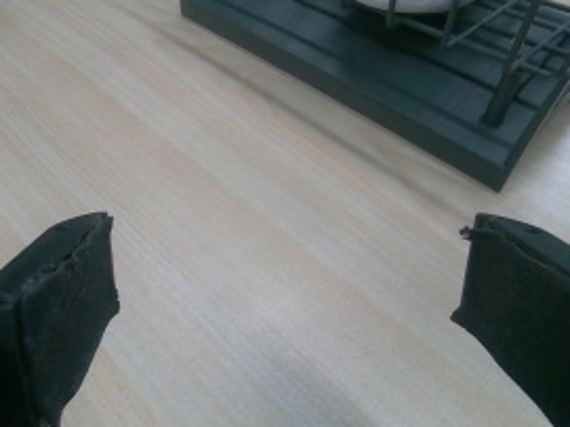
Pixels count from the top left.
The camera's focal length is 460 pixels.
**Which is at a greater distance from the camera, the surface at (163, 381) or the surface at (356, 213)?**
the surface at (356, 213)

**The surface at (367, 230) or the surface at (219, 335), farther from camera?**
the surface at (367, 230)

**Camera-to-surface at (562, 11) range in centimetres? No need to be exact. Say it as you would aloud.**
twenty-two centimetres

**Looking at this photo, what's the depth of the surface at (562, 217) in centimetres? No need to be exact. Say it as you would aloud.**
twenty centimetres

**the depth at the surface at (457, 419) in centimetres? No need to be exact. Say it as you would aloud.**
fifteen centimetres

**The surface at (367, 230) to the surface at (562, 217), how far in centimetres? No need to be exact. Say it as you would aloud.**
eight centimetres

**In three-dimensional space, how far apart are the surface at (356, 213) and the surface at (457, 419) in centimetres? No need to be exact. Say it as you would aloud.**
eight centimetres

